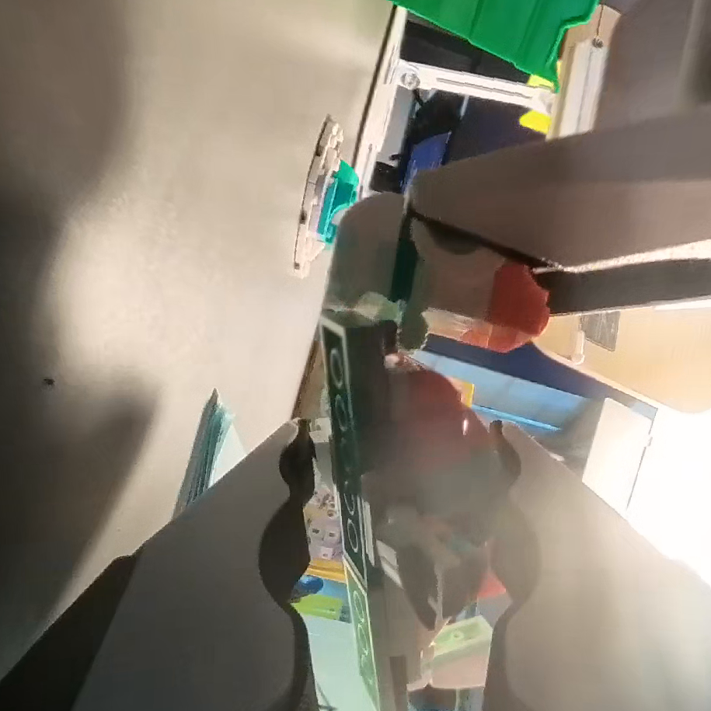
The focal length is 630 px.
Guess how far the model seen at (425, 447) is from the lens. The estimated depth of the model seen at (425, 447) from the camera is 105 millimetres.
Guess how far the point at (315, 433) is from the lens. The estimated depth of the point at (315, 433) from the camera is 130 millimetres.
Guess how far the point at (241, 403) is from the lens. The estimated depth of the point at (241, 403) from the camera is 217 millimetres.
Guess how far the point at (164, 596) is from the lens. The estimated depth of the point at (164, 596) from the camera is 84 millimetres.
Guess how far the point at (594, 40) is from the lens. The estimated depth of the point at (594, 40) from the camera is 573 millimetres.
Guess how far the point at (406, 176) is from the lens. The estimated depth of the point at (406, 176) from the camera is 1717 millimetres.
